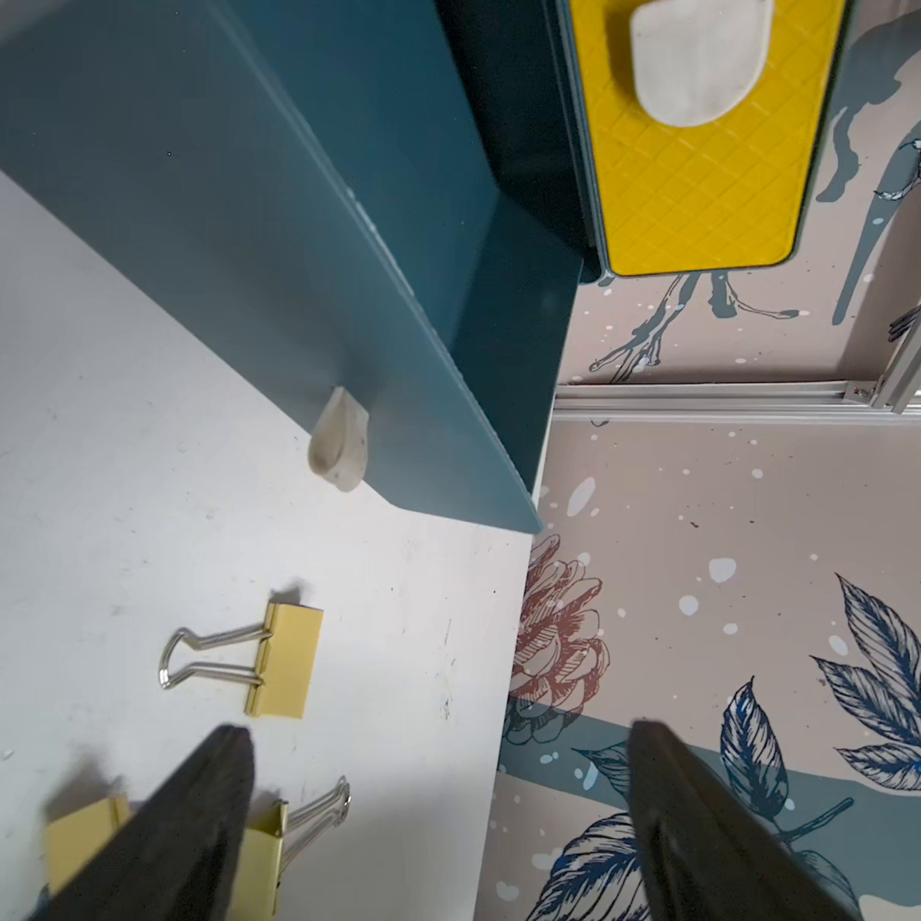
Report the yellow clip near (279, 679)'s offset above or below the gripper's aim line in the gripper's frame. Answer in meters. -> down 0.126 meters
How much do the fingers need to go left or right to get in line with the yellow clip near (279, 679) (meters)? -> left 0.082 meters
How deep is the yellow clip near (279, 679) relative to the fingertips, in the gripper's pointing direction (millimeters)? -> ~122 millimeters
